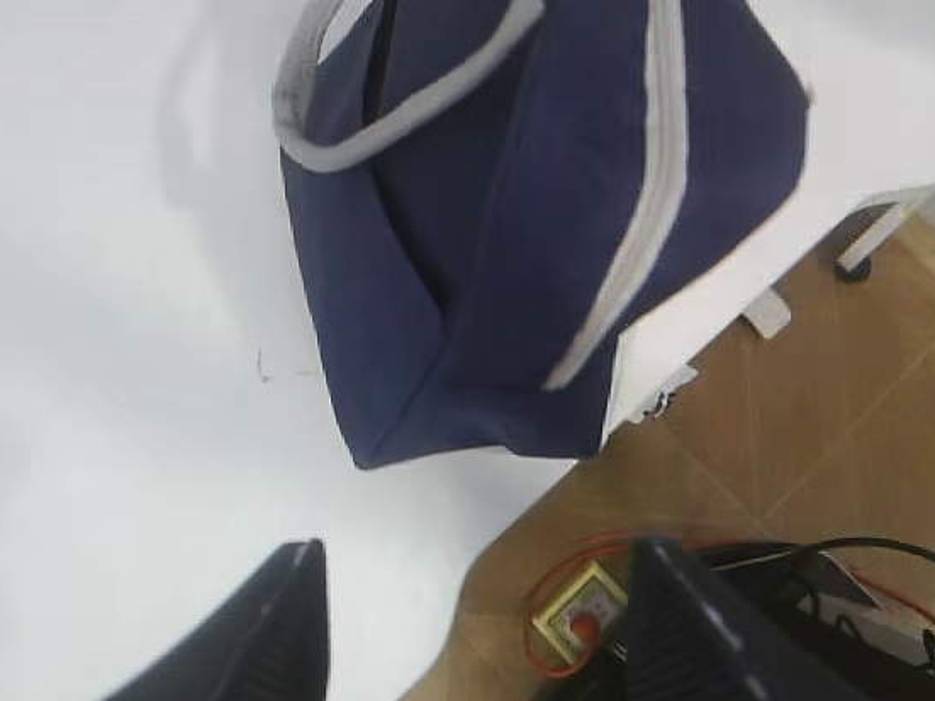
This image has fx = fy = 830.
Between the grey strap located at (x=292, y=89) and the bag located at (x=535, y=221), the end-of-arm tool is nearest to the bag.
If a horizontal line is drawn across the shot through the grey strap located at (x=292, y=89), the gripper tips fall below it.
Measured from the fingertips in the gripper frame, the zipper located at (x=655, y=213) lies 63 millimetres to the right, 22 millimetres up and 192 millimetres forward.
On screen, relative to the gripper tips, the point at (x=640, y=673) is lower.
